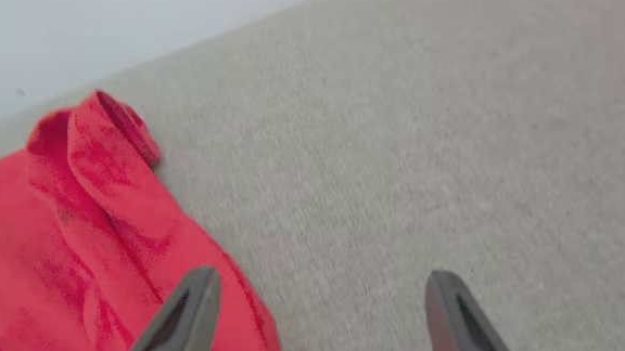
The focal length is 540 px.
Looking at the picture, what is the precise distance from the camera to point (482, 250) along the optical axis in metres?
0.204

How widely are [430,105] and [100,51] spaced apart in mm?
491

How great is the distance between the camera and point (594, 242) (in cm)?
19.7

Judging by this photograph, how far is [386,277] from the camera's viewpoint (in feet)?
0.672

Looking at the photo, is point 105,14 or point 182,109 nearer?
point 182,109

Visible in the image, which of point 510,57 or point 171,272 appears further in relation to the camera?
point 510,57

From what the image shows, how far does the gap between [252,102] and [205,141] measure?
3.8 centimetres

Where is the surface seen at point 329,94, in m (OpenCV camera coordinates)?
(0.009, -0.045, 0.303)

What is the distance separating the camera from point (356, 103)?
291 millimetres

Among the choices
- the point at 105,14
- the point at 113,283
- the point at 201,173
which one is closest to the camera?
the point at 113,283

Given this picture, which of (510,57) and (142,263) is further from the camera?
(510,57)

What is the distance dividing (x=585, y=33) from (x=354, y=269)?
0.199 meters

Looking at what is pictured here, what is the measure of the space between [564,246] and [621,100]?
96mm

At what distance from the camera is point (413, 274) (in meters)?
0.203

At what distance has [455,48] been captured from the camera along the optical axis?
0.311 meters

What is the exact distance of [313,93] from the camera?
0.307 metres

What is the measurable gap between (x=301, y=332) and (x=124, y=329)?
2.65 inches

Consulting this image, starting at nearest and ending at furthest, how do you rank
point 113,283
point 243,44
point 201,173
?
point 113,283 < point 201,173 < point 243,44

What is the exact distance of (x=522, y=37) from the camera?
0.306m

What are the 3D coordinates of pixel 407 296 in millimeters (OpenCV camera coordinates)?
(35, 46, 197)

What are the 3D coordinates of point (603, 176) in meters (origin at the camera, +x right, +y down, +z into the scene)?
(0.121, 0.000, 0.218)

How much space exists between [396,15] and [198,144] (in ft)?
0.521

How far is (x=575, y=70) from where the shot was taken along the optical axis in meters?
0.274
